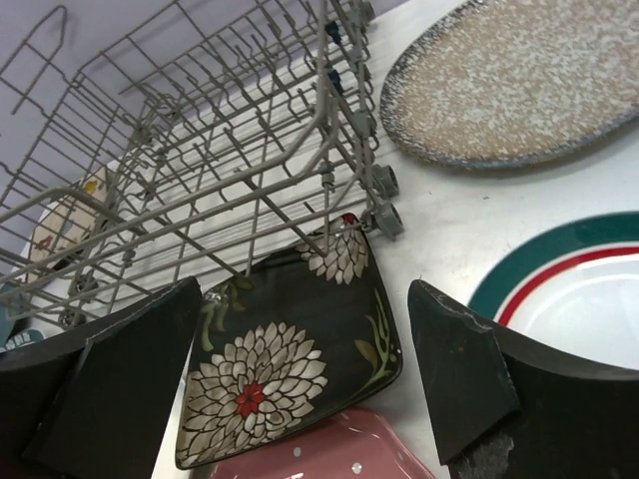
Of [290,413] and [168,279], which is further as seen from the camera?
[168,279]

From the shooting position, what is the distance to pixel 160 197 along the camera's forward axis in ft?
2.001

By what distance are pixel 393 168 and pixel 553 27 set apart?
0.210 m

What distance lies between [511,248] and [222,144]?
0.448 m

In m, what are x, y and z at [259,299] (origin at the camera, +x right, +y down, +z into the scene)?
(-0.061, 0.054, 0.391)

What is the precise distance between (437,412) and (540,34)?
0.423 m

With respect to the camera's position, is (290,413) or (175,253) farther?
(175,253)

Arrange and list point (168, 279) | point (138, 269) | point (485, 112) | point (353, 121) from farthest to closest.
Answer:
1. point (138, 269)
2. point (168, 279)
3. point (485, 112)
4. point (353, 121)

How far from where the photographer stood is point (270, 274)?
15.82 inches

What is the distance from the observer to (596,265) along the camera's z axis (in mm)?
254

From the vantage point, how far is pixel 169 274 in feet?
1.646

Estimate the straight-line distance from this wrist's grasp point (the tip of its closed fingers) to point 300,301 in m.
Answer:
0.215

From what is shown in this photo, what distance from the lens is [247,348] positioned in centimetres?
35.7

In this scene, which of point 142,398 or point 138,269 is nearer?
point 142,398

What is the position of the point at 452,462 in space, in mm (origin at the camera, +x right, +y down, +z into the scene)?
(35, 58, 103)

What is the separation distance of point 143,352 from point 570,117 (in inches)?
14.30

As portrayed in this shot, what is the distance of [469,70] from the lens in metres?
0.414

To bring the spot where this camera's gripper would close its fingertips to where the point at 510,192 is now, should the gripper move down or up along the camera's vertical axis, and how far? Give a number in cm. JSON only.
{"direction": "up", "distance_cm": 6.1}

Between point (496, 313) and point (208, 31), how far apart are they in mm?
611

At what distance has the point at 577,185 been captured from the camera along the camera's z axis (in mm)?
298

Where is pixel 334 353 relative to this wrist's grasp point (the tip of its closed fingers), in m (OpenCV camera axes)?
(0.018, 0.066, 0.150)

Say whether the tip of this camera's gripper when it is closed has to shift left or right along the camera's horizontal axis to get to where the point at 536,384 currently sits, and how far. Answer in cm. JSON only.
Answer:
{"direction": "right", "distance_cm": 4.3}

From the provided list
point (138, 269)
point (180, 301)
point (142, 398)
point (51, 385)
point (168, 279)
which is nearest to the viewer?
point (51, 385)

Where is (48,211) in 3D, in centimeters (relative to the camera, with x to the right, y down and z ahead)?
(-62.3, -7.9, 88.8)

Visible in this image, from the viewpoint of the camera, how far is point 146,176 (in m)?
0.689

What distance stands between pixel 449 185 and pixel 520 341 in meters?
0.292

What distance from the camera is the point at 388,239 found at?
362mm
